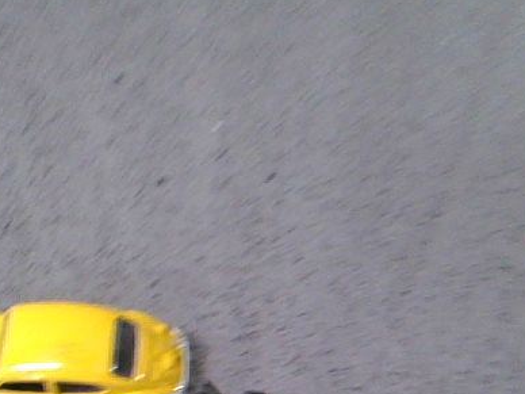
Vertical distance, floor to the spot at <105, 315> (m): 0.035
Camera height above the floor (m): 0.269
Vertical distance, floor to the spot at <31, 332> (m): 0.038
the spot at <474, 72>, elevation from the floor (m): 0.000
